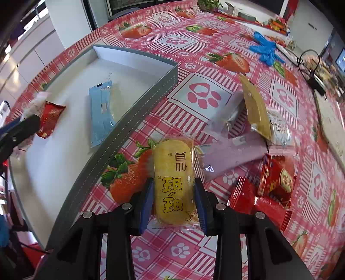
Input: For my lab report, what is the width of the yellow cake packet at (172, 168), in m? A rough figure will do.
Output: Around 0.03 meters.
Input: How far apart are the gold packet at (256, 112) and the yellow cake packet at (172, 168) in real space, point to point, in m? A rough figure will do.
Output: Around 0.11 meters.
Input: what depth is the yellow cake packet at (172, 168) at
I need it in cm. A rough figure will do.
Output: Around 12 centimeters.
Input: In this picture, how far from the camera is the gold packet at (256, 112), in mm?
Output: Around 125 millimeters.
